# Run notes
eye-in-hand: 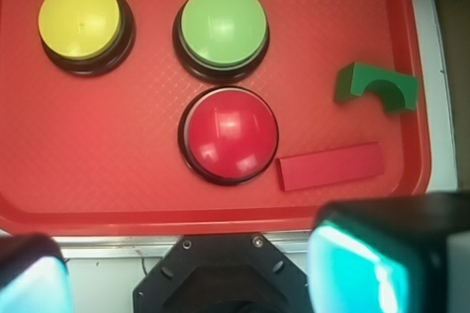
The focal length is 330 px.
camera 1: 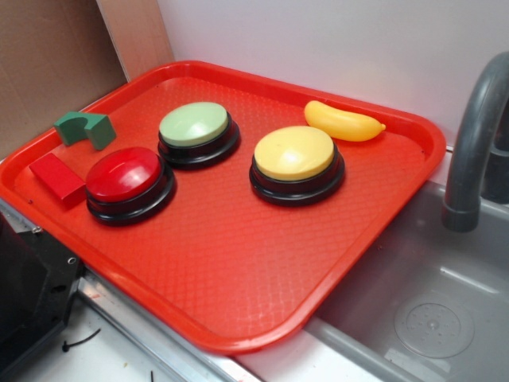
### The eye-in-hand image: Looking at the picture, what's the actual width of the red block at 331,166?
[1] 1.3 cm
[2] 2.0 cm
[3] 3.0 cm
3

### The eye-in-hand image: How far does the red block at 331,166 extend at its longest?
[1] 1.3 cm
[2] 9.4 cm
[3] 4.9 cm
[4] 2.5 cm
2

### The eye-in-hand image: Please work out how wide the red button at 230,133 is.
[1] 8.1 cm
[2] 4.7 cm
1

